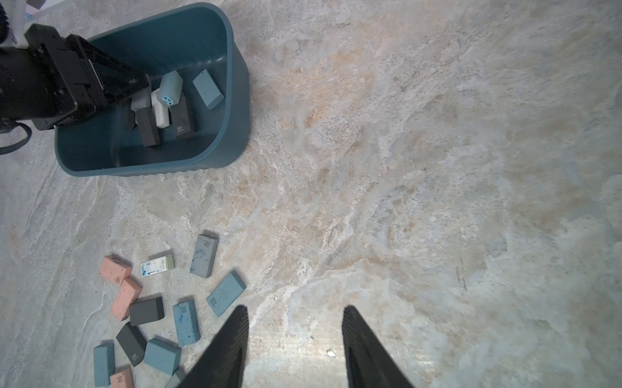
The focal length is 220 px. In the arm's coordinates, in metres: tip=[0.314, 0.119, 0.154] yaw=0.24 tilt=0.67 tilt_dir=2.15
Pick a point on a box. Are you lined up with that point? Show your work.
Box: at (215, 158)
Going straight down, the gripper lands at: (333, 267)
Gap right in the image ≈ -0.112 m
Gap up in the image ≈ 0.105 m
Image right, in the arm's axes = (cos(yaw), sin(yaw)) = (cos(0.24), sin(0.24)) = (0.971, 0.238)
Image up, in the arm's axes = (-sin(yaw), cos(yaw)) = (-0.238, 0.971)
Move = gap right * image right + gap up * image up = -0.112 * (0.971, 0.238) + 0.105 * (-0.238, 0.971) = (-0.134, 0.075) m
Target = tip + move = (0.314, 0.119) + (-0.134, 0.075) = (0.180, 0.194) m
Distance to move = sqrt((-0.134)^2 + 0.075^2) = 0.154 m
Lined up (within 0.02 m)? 0.154 >= 0.02, so no
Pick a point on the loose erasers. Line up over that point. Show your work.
Loose erasers: at (147, 312)
Going straight down, the gripper lands at: (333, 267)
Gap right in the image ≈ -0.230 m
Gap up in the image ≈ -0.058 m
Image right, in the arm's axes = (cos(yaw), sin(yaw)) = (cos(0.24), sin(0.24)) = (0.971, 0.238)
Image up, in the arm's axes = (-sin(yaw), cos(yaw)) = (-0.238, 0.971)
Move = gap right * image right + gap up * image up = -0.230 * (0.971, 0.238) + (-0.058) * (-0.238, 0.971) = (-0.210, -0.111) m
Target = tip + move = (0.314, 0.119) + (-0.210, -0.111) = (0.104, 0.008) m
Distance to move = sqrt((-0.210)^2 + (-0.111)^2) = 0.238 m
Lined up to begin with (within 0.02 m)? 0.238 >= 0.02, so no
